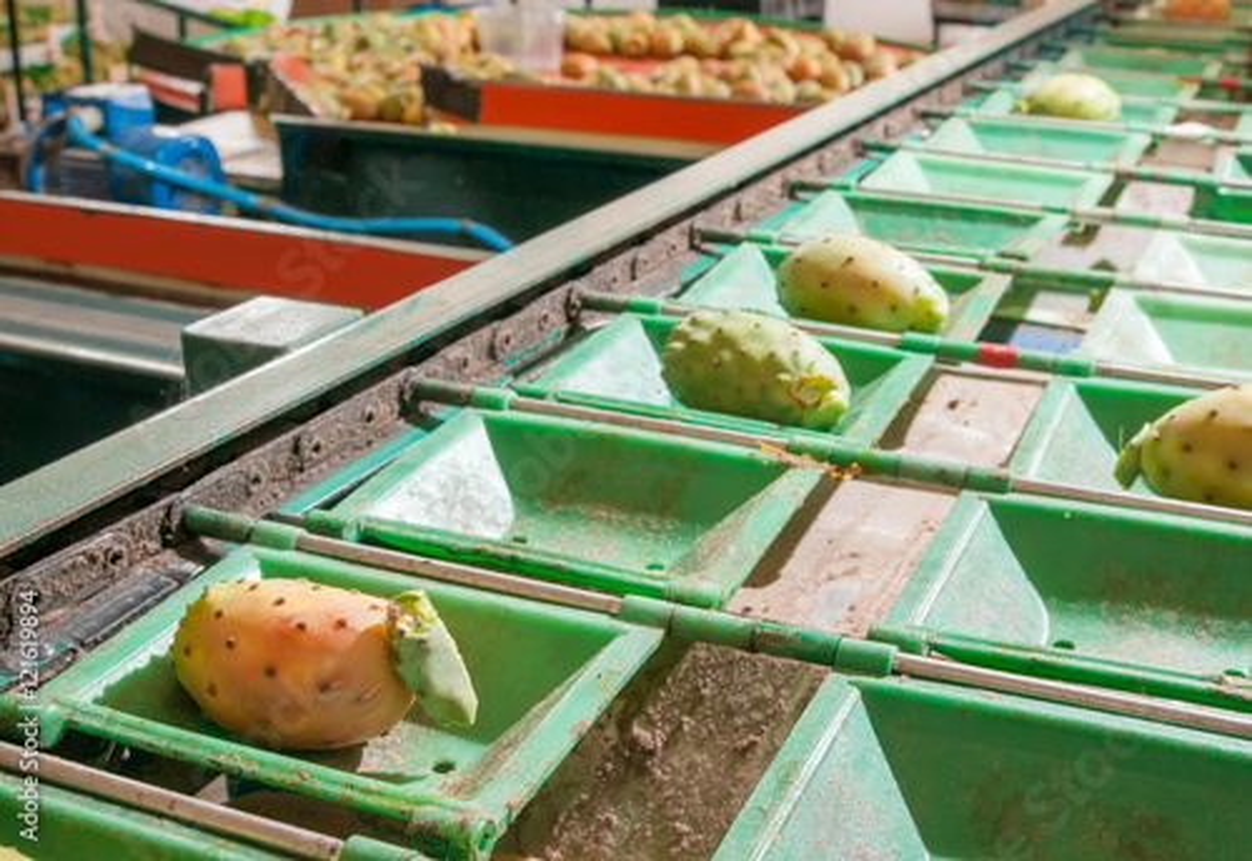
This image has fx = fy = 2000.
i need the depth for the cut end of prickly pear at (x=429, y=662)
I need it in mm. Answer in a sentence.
The distance from the camera to the cut end of prickly pear at (x=429, y=662) is 520 mm.
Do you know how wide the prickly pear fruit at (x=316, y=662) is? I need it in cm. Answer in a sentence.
The prickly pear fruit at (x=316, y=662) has a width of 4.3 cm.
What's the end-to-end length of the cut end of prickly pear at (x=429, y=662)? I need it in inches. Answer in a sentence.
The estimated length of the cut end of prickly pear at (x=429, y=662) is 1.5 in.
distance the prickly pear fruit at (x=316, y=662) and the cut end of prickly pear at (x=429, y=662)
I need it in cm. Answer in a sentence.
In the real scene, the prickly pear fruit at (x=316, y=662) and the cut end of prickly pear at (x=429, y=662) are separated by 3.0 cm, point to point.
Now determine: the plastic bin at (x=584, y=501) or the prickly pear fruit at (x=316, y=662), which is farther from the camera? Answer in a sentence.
Out of the plastic bin at (x=584, y=501) and the prickly pear fruit at (x=316, y=662), the one further from the camera is the plastic bin.
